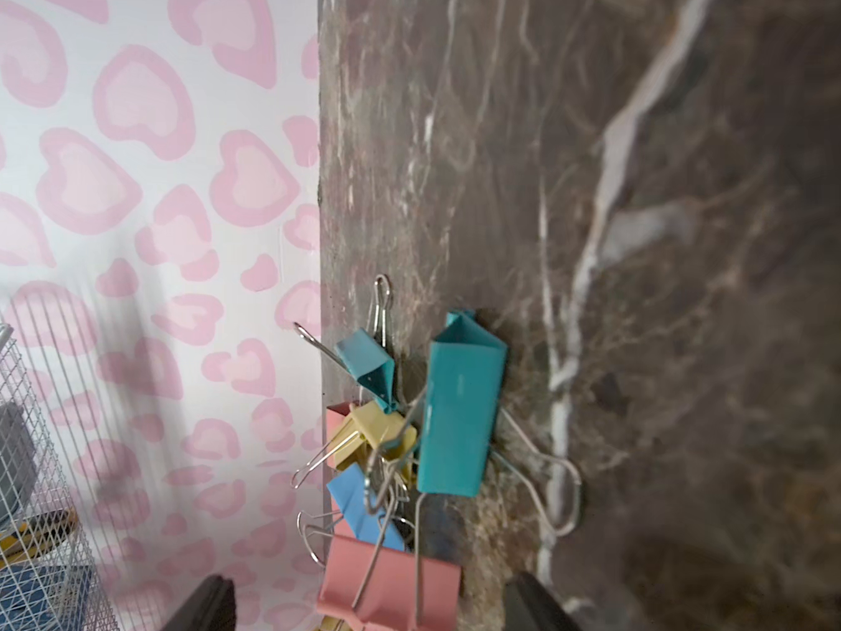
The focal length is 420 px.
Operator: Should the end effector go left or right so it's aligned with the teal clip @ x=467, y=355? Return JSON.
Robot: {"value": "right"}
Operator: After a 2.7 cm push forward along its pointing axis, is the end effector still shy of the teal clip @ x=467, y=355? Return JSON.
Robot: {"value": true}
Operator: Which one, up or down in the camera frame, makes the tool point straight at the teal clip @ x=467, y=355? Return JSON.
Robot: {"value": "up"}
